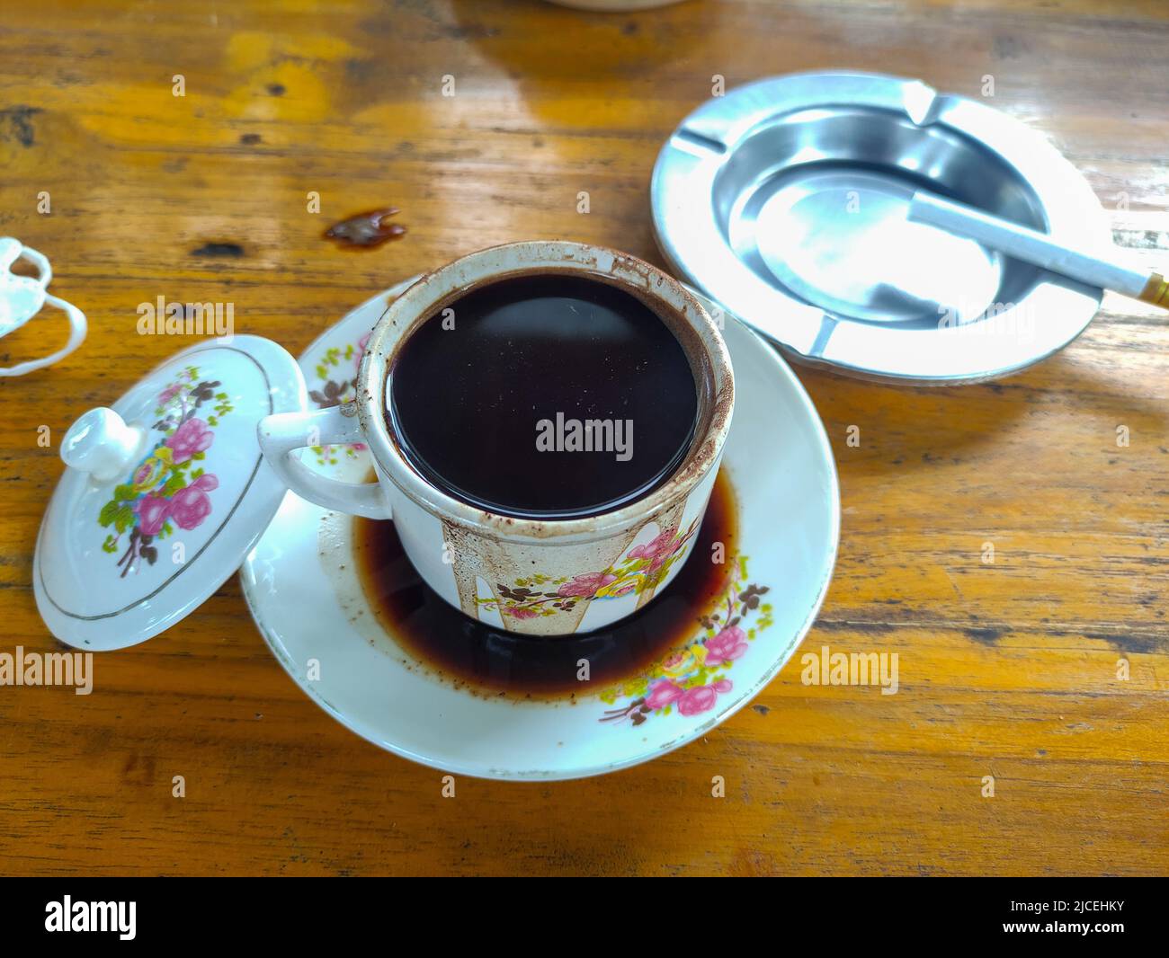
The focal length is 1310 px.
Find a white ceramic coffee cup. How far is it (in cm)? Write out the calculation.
Pixel: (511, 545)
Edge pixels: (262, 447), (714, 475)
Span in the image = √((714 - 262)² + (475 - 447)²) = 453 px
True span ≈ 9.5 cm
Depth = focal length · true span / span in the image = 1310 · 9.5 / 453 = 27.5 cm
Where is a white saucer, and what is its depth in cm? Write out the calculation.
Pixel: (595, 719)
Edge pixels: (272, 649), (834, 550)
Span in the image = √((834 - 272)² + (649 - 550)²) = 571 px
True span ≈ 12.5 cm
Depth = focal length · true span / span in the image = 1310 · 12.5 / 571 = 28.7 cm
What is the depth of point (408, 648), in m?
0.29
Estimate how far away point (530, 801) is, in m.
0.29
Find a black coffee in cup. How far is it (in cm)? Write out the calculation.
Pixel: (544, 396)
Edge pixels: (389, 394), (698, 401)
Span in the image = √((698 - 389)² + (401 - 394)²) = 309 px
True span ≈ 6.6 cm
Depth = focal length · true span / span in the image = 1310 · 6.6 / 309 = 28.0 cm
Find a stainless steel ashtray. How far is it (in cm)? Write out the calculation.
Pixel: (852, 234)
Edge pixels: (655, 167), (1100, 293)
Span in the image = √((1100 - 655)² + (293 - 167)²) = 462 px
True span ≈ 13.8 cm
Depth = focal length · true span / span in the image = 1310 · 13.8 / 462 = 39.1 cm
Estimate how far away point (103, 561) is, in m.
0.29
